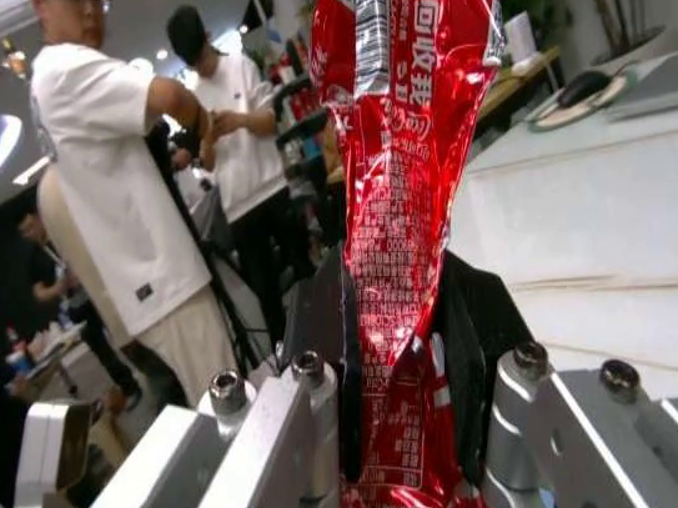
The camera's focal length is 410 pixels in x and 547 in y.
> Please compare pixel (x=131, y=115) and pixel (x=43, y=433) and say which is nearer to the camera.
pixel (x=43, y=433)
> depth of pixel (x=652, y=33)
Give it in cm.
208.7
> I need to know which is nearer the camera, pixel (x=299, y=95) or pixel (x=613, y=135).
pixel (x=613, y=135)
